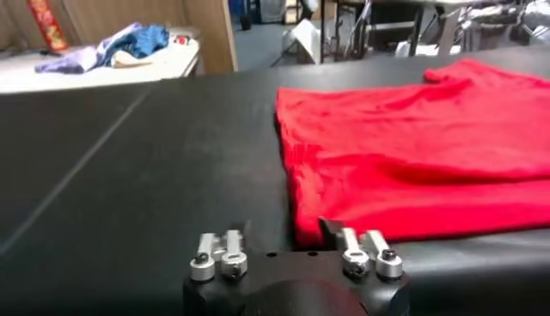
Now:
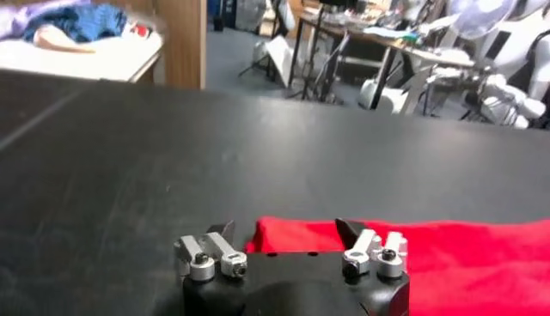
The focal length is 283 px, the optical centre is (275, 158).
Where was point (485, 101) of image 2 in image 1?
[533, 33]
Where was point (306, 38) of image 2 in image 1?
[331, 16]
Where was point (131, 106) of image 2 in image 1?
[187, 92]
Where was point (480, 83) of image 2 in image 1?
[518, 14]
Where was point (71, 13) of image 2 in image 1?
[131, 38]
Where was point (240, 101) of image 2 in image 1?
[266, 73]
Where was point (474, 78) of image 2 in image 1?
[511, 10]
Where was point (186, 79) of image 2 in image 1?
[223, 73]
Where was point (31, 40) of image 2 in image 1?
[110, 65]
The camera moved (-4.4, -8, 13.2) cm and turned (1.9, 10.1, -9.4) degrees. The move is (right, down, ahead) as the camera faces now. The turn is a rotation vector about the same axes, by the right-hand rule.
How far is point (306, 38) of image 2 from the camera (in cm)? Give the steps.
Same point in image 1: (331, 16)
Lens distortion: small
Without the rotation = (331, 16) rotated by (-1.9, -10.1, 9.4) degrees = (301, 37)
Parallax in x = 301 − 306 = -5 px, too small to triangulate
Depth ≈ 361.2 cm
